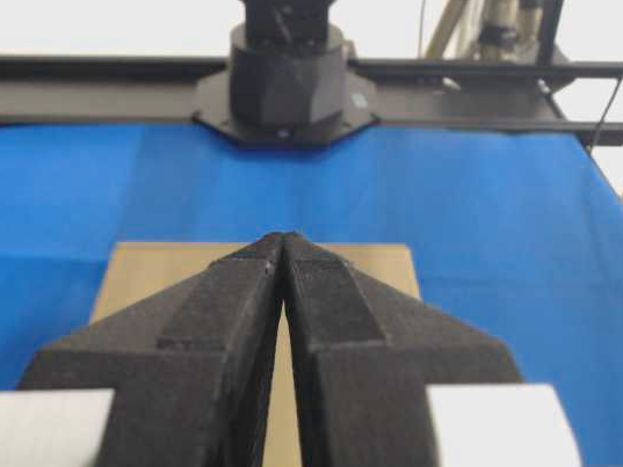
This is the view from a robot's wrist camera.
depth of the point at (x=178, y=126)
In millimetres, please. About 781 mm.
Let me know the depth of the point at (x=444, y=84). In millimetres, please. About 914 mm.
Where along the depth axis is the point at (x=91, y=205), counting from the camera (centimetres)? About 63.4 cm.
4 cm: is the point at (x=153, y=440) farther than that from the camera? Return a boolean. True
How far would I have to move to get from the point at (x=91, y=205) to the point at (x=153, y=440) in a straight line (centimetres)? About 58.5 cm.
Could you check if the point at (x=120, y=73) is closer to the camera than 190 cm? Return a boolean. True
